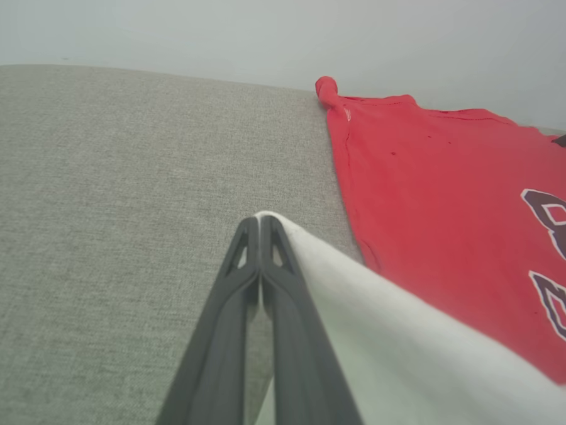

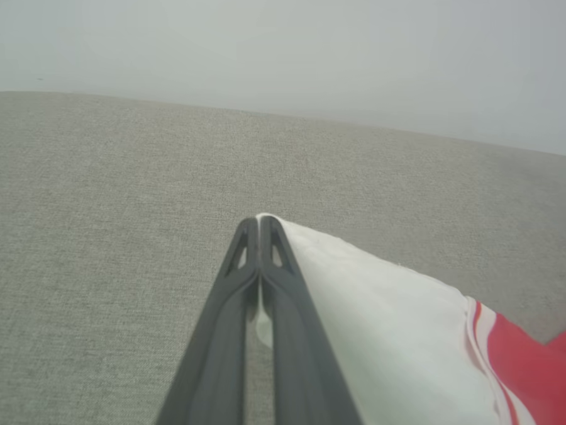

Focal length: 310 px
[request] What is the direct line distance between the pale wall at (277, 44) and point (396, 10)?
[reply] ~7.9 in
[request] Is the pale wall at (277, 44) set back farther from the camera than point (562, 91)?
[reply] no
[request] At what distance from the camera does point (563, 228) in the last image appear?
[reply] ~12.4 in
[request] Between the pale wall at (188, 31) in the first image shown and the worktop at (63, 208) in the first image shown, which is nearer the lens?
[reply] the worktop
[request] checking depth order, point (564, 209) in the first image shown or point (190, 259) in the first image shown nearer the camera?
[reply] point (190, 259) in the first image shown
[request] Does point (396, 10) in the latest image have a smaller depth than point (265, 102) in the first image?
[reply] no
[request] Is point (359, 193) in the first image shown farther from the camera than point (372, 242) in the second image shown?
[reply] no
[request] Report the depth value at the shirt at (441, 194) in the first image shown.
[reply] ~9.0 in
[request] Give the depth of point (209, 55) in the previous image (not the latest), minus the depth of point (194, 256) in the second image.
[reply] 11.0 in
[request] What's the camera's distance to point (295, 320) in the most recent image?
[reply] ~2.7 in
